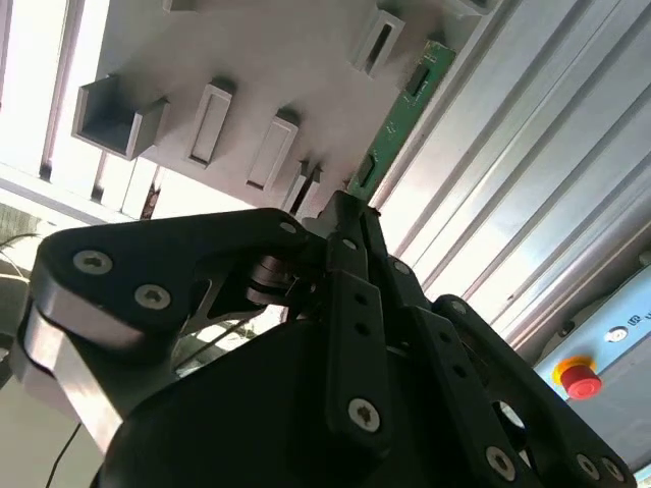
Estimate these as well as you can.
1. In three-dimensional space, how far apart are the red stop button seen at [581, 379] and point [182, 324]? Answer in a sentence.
distance from the red stop button seen at [581, 379] to point [182, 324] is roughly 36.9 centimetres
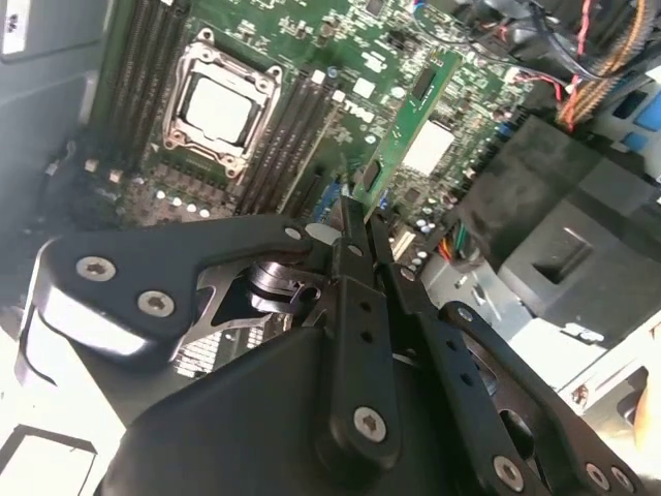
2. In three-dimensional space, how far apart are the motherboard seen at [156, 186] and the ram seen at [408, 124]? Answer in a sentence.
distance from the motherboard seen at [156, 186] to the ram seen at [408, 124] is roughly 27.7 centimetres
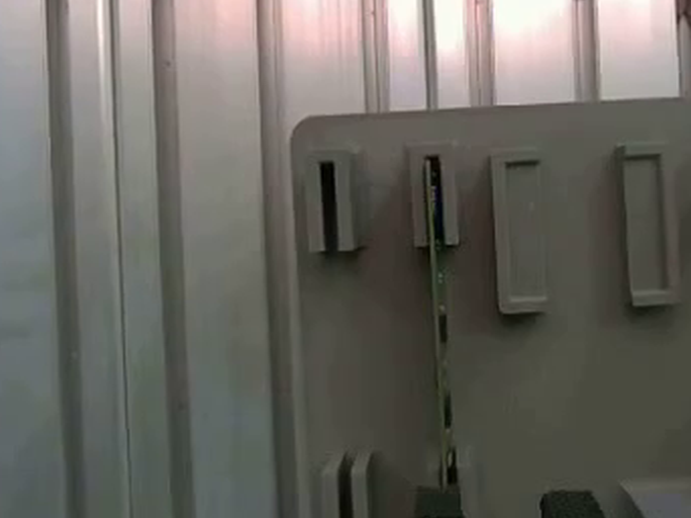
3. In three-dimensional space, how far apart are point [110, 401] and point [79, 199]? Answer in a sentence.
distance from point [110, 401] to point [79, 199] is roughly 7.7 centimetres
